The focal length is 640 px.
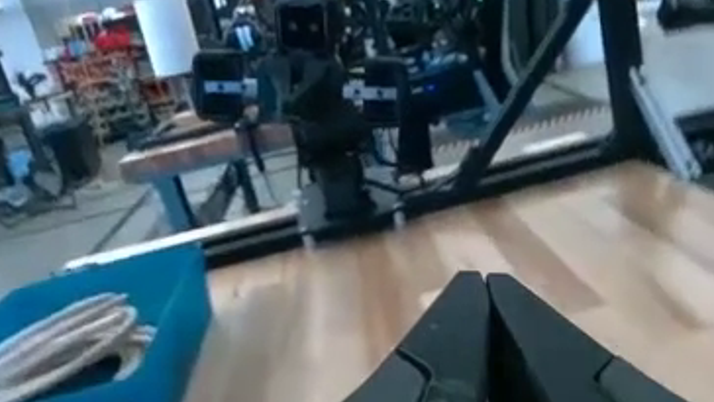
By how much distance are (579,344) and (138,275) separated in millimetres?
624

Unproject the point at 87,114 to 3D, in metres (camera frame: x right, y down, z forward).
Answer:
(-1.890, -0.613, 4.750)

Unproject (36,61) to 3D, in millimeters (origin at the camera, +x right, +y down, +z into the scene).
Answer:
(-2198, -966, 4670)

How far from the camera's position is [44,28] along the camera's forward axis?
4.634 meters

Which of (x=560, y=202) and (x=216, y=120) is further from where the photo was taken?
(x=560, y=202)

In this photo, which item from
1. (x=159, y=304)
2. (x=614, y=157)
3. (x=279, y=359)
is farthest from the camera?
(x=614, y=157)

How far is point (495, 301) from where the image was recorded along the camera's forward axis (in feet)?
0.299

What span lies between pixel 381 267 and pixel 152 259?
0.738 ft

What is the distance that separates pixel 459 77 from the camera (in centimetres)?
234.6

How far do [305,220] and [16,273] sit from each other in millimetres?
3219

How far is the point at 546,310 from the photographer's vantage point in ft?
0.283

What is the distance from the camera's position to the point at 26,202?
475.1 centimetres

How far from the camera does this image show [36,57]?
4.665 m

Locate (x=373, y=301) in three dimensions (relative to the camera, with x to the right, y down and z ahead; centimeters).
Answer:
(1.7, 9.2, 58.5)

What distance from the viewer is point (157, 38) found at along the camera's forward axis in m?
2.206

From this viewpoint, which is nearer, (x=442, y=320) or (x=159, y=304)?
(x=442, y=320)

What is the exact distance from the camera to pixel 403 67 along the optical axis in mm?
584

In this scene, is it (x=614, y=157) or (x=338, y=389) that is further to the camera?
(x=614, y=157)

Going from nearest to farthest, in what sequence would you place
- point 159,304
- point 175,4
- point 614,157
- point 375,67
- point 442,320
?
1. point 442,320
2. point 375,67
3. point 159,304
4. point 614,157
5. point 175,4

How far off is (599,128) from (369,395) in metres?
0.863

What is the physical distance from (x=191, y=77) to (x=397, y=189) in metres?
0.291

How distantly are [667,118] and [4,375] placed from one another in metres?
0.672

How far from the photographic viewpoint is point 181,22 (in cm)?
223.6
